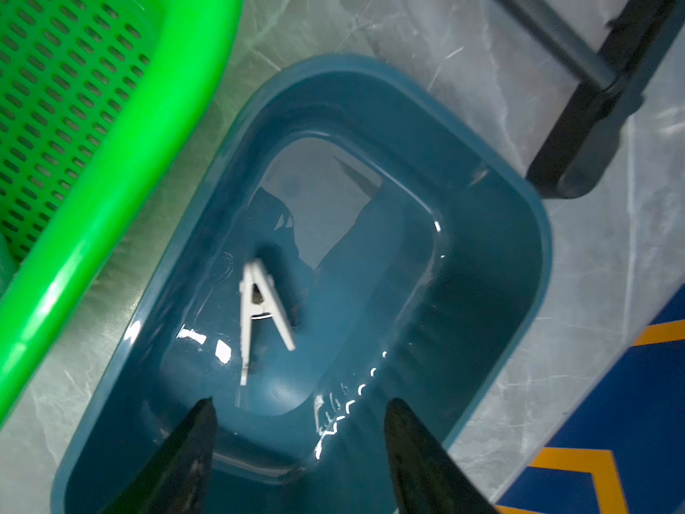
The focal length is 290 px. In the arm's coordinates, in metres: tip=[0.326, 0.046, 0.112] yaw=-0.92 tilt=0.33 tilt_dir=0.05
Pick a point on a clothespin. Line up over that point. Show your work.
Clothespin: pixel (258, 312)
Spot straight below the gripper: (277, 311)
Offset right in the picture ~ -0.011 m
Offset up in the picture ~ 0.000 m
Picture right, in the arm's axes = (cos(yaw), sin(yaw)) = (cos(-0.92), sin(-0.92)) = (0.606, -0.796)
Picture up, in the arm's axes = (-sin(yaw), cos(yaw)) = (0.796, 0.606)
Move = offset right * picture right + offset up * picture up = -0.011 * (0.606, -0.796) + 0.000 * (0.796, 0.606) = (-0.007, 0.009) m
New position = tip + move = (0.326, 0.046) + (-0.007, 0.009) = (0.319, 0.055) m
Distance to move = sqrt((-0.007)**2 + 0.009**2) = 0.011 m
Lined up before moving (within 0.02 m)? 0.011 < 0.02, so yes
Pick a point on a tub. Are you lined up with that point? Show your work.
Tub: pixel (512, 249)
Spot straight below the gripper: (277, 311)
Offset right in the picture ~ 0.119 m
Offset up in the picture ~ 0.040 m
Picture right, in the arm's axes = (cos(yaw), sin(yaw)) = (cos(-0.92), sin(-0.92)) = (0.606, -0.796)
Picture up, in the arm's axes = (-sin(yaw), cos(yaw)) = (0.796, 0.606)
Move = offset right * picture right + offset up * picture up = 0.119 * (0.606, -0.796) + 0.040 * (0.796, 0.606) = (0.104, -0.070) m
New position = tip + move = (0.326, 0.046) + (0.104, -0.070) = (0.430, -0.024) m
Distance to move = sqrt(0.104**2 + (-0.070)**2) = 0.125 m
Lined up (within 0.02 m)? 0.125 >= 0.02, so no
